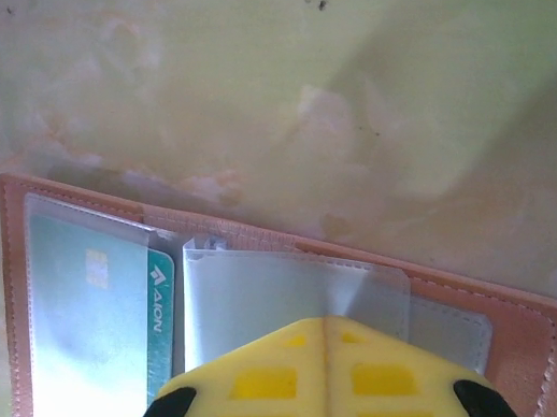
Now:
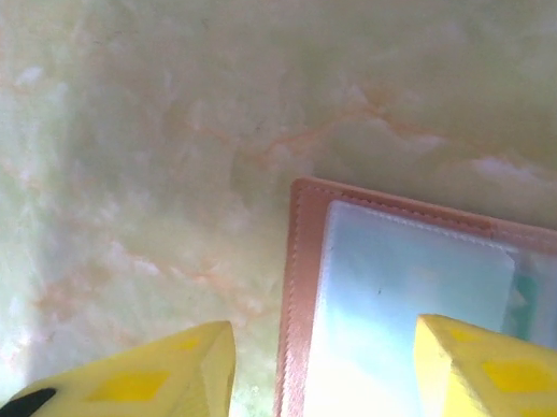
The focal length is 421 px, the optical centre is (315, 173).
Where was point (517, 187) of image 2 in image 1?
[150, 194]
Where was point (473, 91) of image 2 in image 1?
[111, 115]
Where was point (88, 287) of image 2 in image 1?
out of view
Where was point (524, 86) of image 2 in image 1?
[140, 109]
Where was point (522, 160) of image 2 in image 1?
[148, 171]
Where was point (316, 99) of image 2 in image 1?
[14, 126]
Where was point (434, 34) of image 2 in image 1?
[81, 67]
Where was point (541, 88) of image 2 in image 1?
[150, 110]
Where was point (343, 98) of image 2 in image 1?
[32, 124]
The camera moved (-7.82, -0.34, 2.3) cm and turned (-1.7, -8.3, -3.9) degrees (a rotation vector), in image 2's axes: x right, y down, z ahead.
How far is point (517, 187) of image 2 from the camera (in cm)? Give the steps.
Same point in image 1: (150, 194)
Lens distortion: small
With the camera's turn undone = (150, 194) rotated by (1.7, 8.3, 3.9) degrees = (216, 172)
Parallax in x = 216 - 517 = -301 px
Pixels from centre = 216 - 315 = -99 px
Depth = (focal length * move right - pixels from centre * move ahead) / parallax = (421 * (-7.82) - (-99) * 2.3) / (-301) = (-3292.22 - (-227.7)) / (-301) = -3064.52 / (-301) = 10.2 cm
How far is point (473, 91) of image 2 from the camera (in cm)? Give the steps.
Same point in image 1: (111, 115)
Lens distortion: small
With the camera's turn undone = (111, 115) rotated by (1.7, 8.3, 3.9) degrees = (186, 95)
Parallax in x = 186 - 473 = -287 px
Pixels from centre = 186 - 315 = -129 px
Depth = (focal length * move right - pixels from centre * move ahead) / parallax = (421 * (-7.82) - (-129) * 2.3) / (-287) = (-3292.22 - (-296.7)) / (-287) = -2995.52 / (-287) = 10.4 cm
